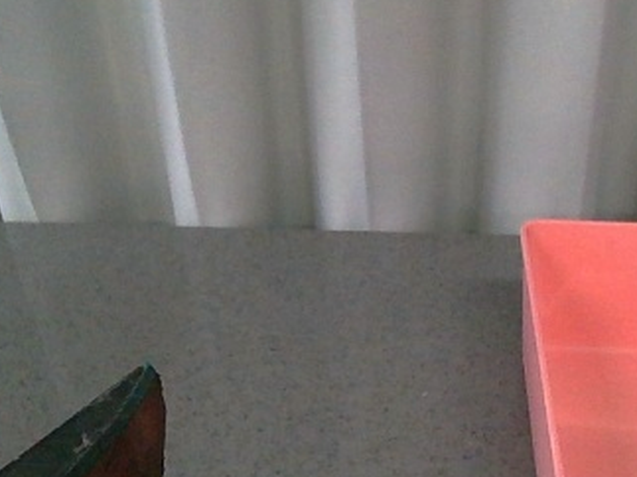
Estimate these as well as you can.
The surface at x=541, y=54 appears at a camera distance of 613 millimeters.
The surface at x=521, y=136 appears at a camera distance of 662 millimeters.
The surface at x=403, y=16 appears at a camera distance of 624 millimeters.
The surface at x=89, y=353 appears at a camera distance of 599 millimeters.
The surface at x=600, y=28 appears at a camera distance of 584 millimeters.
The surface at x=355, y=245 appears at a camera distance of 703 millimeters.
